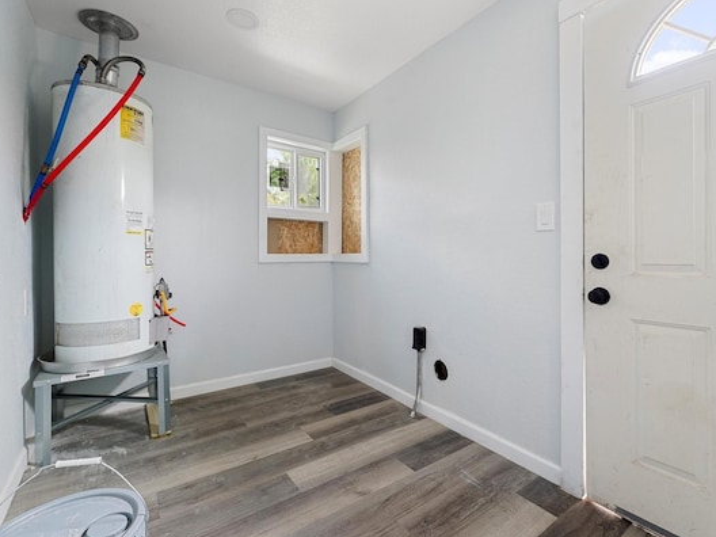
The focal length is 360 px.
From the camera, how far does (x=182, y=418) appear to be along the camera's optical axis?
2368 mm

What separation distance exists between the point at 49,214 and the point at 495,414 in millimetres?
2865

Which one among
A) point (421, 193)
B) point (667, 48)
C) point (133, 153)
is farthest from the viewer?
point (421, 193)

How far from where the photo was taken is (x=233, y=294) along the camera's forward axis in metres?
2.91

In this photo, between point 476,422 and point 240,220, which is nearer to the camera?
point 476,422

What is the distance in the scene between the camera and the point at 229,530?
1.41m

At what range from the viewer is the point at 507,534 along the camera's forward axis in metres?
1.32

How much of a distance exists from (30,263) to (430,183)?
2285mm

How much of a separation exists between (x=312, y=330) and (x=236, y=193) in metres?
1.34

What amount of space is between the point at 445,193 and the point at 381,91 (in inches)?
43.7

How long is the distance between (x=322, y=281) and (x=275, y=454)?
167 cm

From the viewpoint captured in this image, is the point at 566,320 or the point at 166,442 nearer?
the point at 566,320

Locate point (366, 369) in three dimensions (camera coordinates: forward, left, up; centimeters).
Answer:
(291, -8, -82)

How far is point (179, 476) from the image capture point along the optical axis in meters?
1.76

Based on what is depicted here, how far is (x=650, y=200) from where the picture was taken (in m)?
1.26

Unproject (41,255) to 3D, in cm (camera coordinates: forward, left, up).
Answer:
(224, 187, 8)

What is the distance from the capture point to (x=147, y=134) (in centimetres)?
205

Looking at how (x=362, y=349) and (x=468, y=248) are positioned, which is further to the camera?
(x=362, y=349)

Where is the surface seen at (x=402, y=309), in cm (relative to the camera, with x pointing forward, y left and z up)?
(255, -33, -30)

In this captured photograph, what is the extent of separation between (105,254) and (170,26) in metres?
1.40

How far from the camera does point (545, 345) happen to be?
1.63 meters

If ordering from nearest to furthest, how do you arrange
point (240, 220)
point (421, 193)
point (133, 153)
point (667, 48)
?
point (667, 48) < point (133, 153) < point (421, 193) < point (240, 220)

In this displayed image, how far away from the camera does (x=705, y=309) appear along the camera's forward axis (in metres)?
1.14
